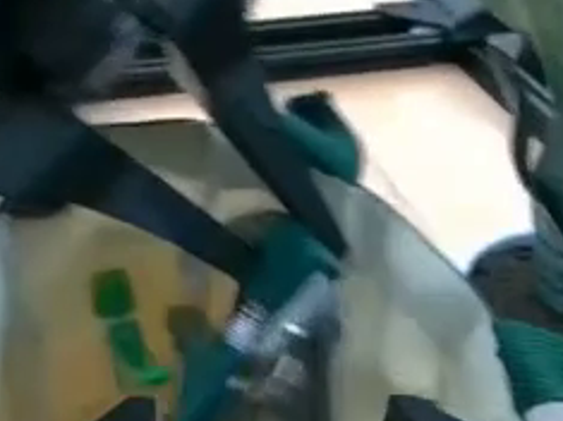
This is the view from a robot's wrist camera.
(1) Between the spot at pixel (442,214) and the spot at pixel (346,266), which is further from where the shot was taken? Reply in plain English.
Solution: The spot at pixel (442,214) lies farther out.
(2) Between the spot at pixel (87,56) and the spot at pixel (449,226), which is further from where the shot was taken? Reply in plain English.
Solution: The spot at pixel (449,226) lies farther out.
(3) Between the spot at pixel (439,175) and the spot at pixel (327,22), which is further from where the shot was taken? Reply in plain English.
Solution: The spot at pixel (327,22) lies farther out.
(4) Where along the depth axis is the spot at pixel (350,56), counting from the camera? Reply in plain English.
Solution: It's about 62.0 cm away.
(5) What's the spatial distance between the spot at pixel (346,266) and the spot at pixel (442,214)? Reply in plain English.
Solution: ~27.9 cm
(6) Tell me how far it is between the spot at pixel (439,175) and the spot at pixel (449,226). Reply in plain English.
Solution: approx 5.4 cm
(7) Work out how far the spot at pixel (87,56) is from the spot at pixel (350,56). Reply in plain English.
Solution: Close to 45.4 cm.
